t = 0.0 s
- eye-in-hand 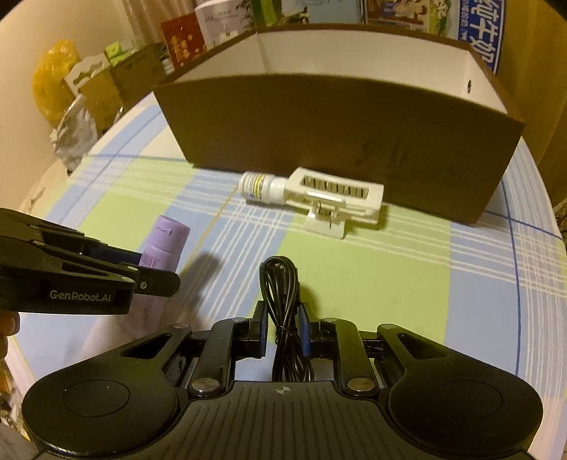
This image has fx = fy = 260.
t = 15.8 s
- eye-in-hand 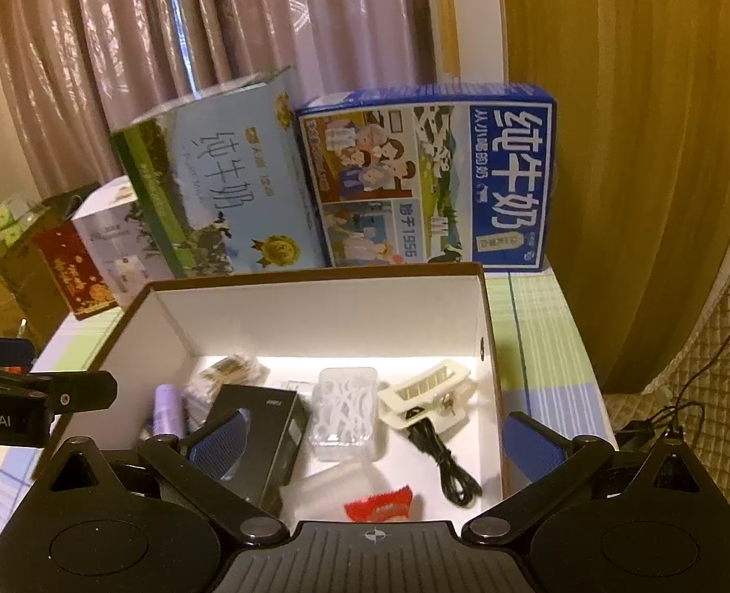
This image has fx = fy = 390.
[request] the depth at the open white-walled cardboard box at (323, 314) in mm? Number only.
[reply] 372
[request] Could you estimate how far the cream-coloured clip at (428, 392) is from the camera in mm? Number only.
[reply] 321
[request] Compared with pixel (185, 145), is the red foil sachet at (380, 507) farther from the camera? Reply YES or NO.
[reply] NO
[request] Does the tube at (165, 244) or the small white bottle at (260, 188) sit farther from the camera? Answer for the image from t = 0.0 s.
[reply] small white bottle
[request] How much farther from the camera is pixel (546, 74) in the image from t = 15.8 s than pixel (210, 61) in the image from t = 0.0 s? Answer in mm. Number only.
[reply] 122
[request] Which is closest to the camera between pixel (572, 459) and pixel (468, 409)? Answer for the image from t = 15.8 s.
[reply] pixel (572, 459)
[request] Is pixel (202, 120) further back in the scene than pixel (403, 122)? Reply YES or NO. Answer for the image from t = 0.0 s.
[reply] YES
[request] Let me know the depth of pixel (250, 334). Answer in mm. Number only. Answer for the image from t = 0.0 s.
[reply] 93
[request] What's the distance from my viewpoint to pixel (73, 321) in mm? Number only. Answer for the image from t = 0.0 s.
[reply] 213
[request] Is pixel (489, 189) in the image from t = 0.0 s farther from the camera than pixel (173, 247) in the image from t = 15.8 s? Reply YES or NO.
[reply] NO
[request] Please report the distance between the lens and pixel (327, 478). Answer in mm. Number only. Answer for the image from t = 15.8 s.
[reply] 293
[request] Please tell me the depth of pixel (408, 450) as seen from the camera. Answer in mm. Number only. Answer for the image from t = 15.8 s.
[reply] 320
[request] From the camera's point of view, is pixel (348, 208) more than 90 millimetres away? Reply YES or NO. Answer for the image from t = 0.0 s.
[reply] YES
